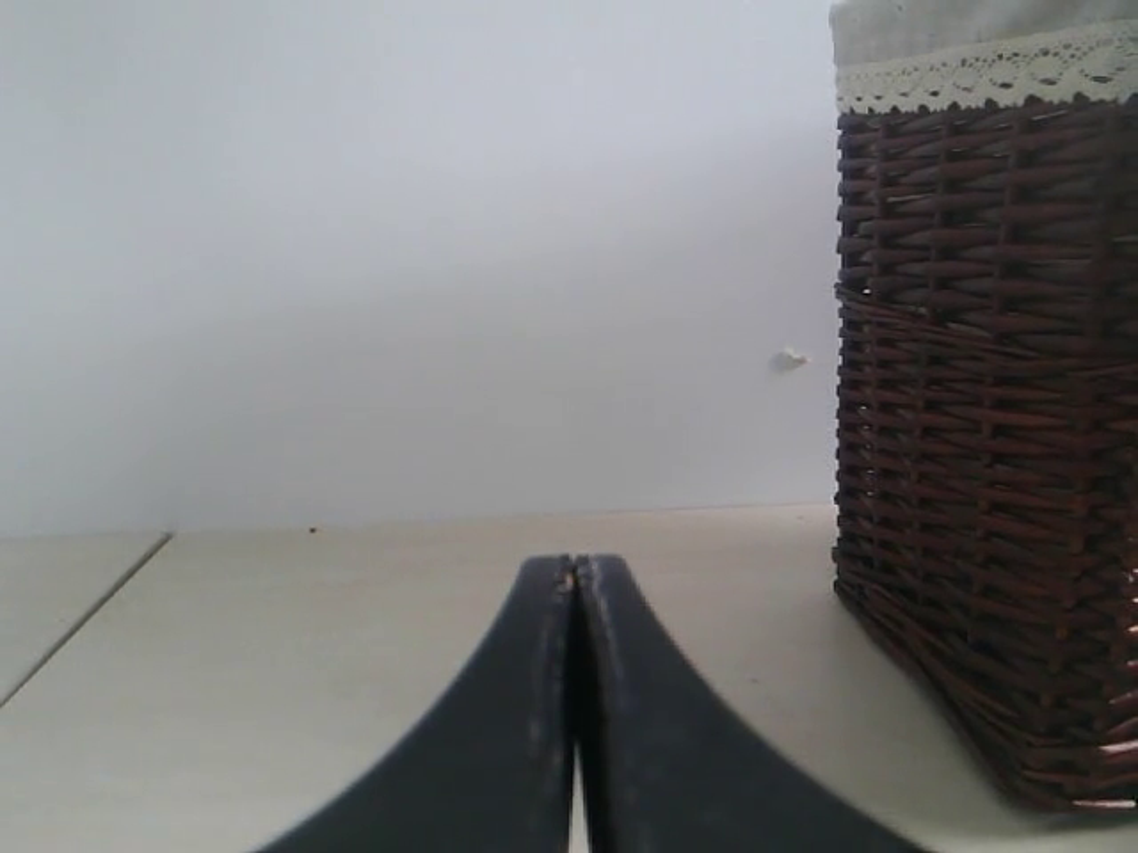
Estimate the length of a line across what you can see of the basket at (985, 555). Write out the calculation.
True size ≈ 29.0 cm
Edge pixels: (985, 105), (985, 765)
Size in the image = 765 − 105 = 660 px
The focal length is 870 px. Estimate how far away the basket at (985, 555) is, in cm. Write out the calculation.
Distance from the camera = focal length × true size ÷ size in the image = 870 × 29.0 ÷ 660 = 38.2 cm
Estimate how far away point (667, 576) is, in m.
0.605
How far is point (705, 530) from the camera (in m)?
0.669
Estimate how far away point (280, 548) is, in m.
0.690
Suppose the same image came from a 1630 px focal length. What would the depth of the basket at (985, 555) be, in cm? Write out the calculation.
Distance from the camera = focal length × true size ÷ size in the image = 1630 × 29.0 ÷ 660 = 71.6 cm
